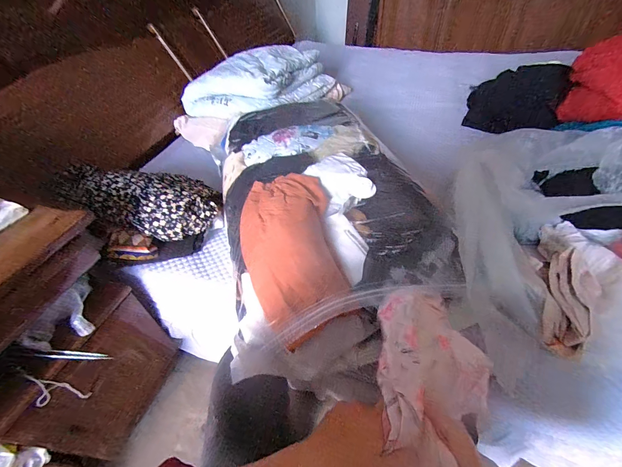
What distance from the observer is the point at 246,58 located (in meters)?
1.024

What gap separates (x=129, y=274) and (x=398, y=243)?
580mm

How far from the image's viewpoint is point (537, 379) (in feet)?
1.481

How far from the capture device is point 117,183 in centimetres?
65.5

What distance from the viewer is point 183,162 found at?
1030mm

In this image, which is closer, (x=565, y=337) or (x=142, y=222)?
(x=565, y=337)

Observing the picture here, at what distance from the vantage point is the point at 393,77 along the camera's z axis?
1.463 meters

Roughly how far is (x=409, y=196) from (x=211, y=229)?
48.0cm

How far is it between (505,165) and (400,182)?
19.7cm

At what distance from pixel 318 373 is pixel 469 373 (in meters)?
0.249

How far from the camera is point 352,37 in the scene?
2.247 meters

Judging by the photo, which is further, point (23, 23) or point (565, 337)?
point (23, 23)

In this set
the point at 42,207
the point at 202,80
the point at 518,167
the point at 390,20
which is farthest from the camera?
the point at 390,20

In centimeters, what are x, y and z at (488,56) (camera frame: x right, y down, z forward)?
(86.3, -85.7, 138.5)

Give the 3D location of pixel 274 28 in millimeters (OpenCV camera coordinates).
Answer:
(-223, -1255, 1749)

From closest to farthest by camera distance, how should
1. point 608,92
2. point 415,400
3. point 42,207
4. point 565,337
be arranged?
1. point 415,400
2. point 565,337
3. point 42,207
4. point 608,92

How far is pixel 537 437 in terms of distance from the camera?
21.87 inches

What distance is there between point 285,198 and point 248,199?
0.087m

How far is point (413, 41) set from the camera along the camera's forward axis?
2.008 meters

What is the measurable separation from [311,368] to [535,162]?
22.63 inches

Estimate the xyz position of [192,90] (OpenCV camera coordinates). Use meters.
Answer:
(-0.426, -0.514, 1.023)

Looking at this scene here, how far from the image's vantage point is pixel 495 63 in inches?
52.05
